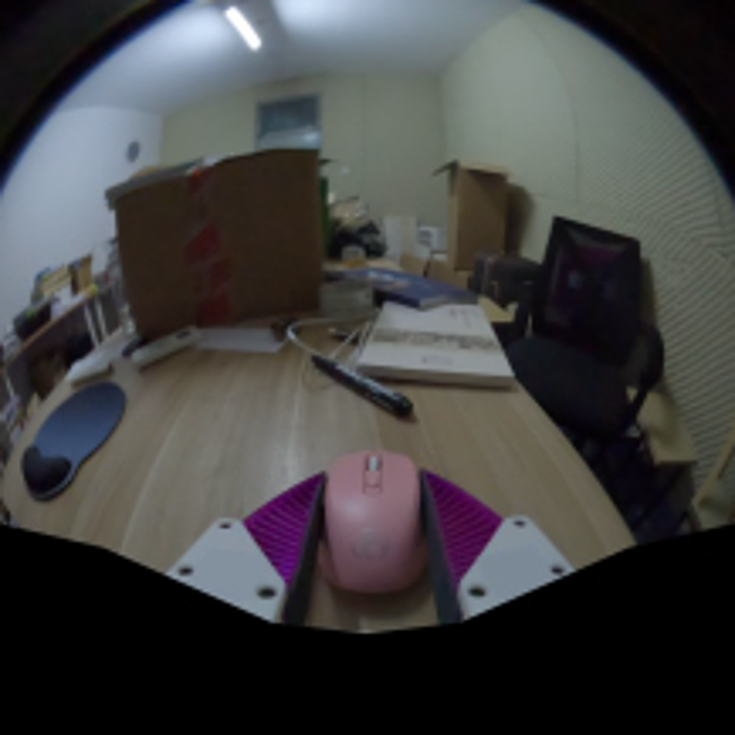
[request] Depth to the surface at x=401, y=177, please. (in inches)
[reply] The camera is 122.7in from the surface at x=401, y=177.
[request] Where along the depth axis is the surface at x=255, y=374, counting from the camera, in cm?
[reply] Looks like 35.0cm.
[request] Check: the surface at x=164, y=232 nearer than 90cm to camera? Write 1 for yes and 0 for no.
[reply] 1
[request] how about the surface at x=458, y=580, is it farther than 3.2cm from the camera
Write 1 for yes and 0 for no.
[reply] 1
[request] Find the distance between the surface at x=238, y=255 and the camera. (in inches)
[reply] 18.3in from the camera.
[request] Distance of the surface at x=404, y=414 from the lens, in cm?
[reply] The camera is 26.9cm from the surface at x=404, y=414.
